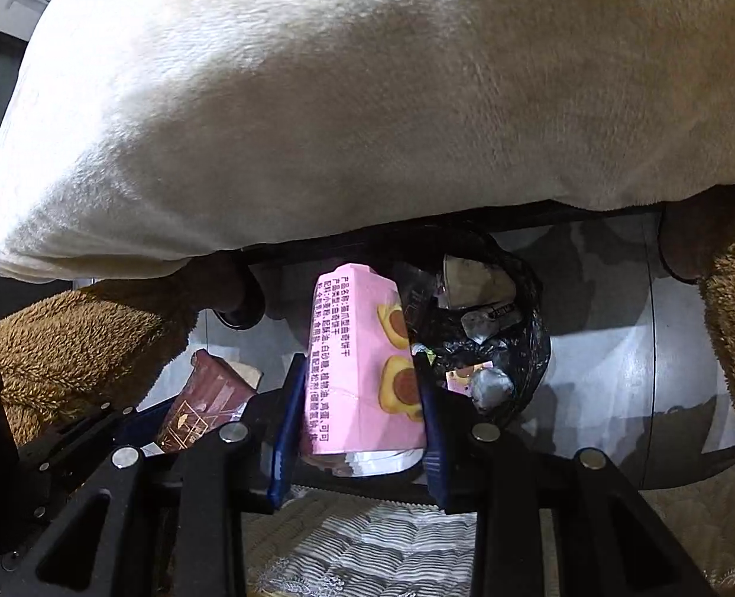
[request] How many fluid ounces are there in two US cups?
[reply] Two US cups hold 16 US fluid ounces.
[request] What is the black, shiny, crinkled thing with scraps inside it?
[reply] A plastic rubbish bag
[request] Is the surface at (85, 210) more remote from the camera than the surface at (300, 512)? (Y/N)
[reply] N
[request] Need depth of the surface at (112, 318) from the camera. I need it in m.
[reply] ~0.301 m
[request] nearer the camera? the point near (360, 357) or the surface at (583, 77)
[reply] The surface at (583, 77)
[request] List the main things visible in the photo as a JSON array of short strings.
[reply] ["pink snack package", "black gripper jaws", "black plastic bag with rubbish", "brown wrapper", "cream fleecy blanket", "brown fuzzy trouser legs", "dark footwear", "grey tiled floor", "pale ribbed fabric"]
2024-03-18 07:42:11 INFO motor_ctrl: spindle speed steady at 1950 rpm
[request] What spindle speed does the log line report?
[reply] 1950 rpm
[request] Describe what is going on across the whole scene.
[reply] A gripper holds a pink snack package above a grey tiled floor, near an open black plastic bag with rubbish in it. A cream fleecy blanket fills the top of the view, and legs in fuzzy brown trousers can be seen on both sides. A brown wrapper is at the left and pale ribbed fabric is at the bottom.
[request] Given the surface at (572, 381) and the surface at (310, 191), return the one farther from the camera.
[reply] The surface at (572, 381)
